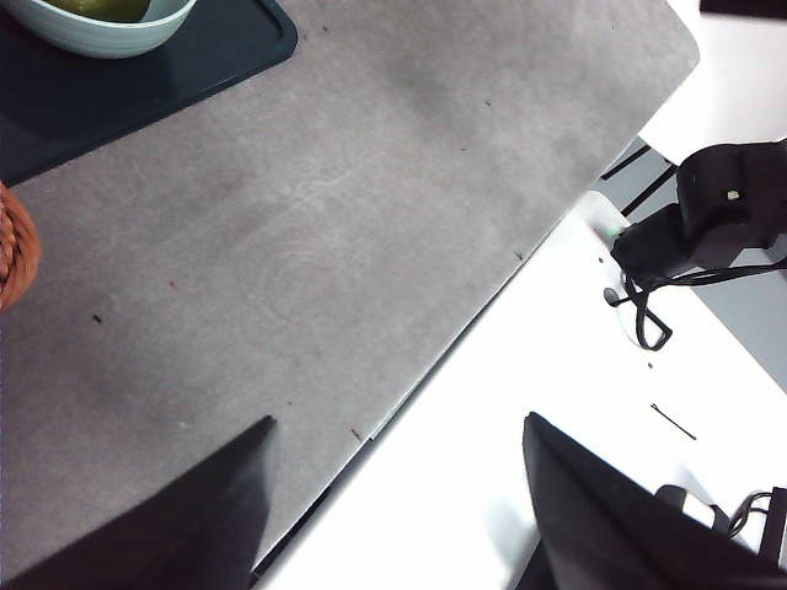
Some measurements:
Which way, up or down in the image, would the bowl at (91, 37) have to slide to end up at the wicker basket at (20, 246)?
down
In the frame, is the bowl at (91, 37) right or left of the jaws?
left
Give the sideways direction in the photo in which the wicker basket at (20, 246) must be moved to align with the gripper.
right
